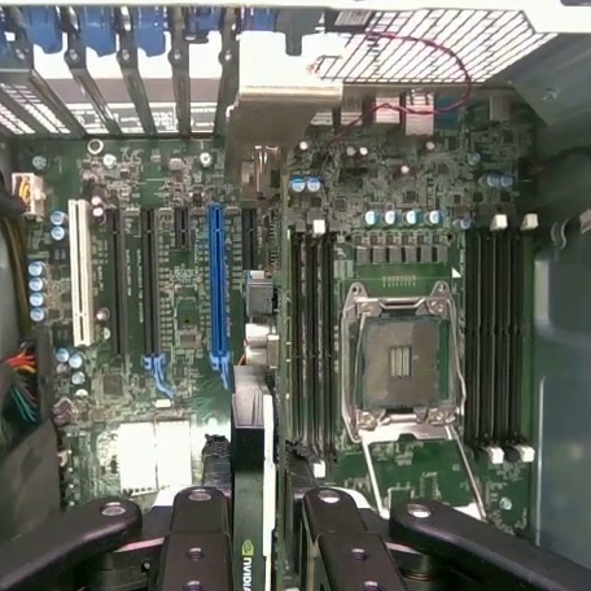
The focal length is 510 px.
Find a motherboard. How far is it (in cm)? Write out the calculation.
Pixel: (382, 266)
Edge pixels: (31, 318), (529, 318)
Size in pixels = 529 - 31 = 498 px
Actual size ≈ 31.4 cm
Depth = focal length · actual size / size in pixels = 510 · 31.4 / 498 = 32.2 cm
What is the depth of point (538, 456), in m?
0.331
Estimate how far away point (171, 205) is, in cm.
31.3
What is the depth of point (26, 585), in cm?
7.7
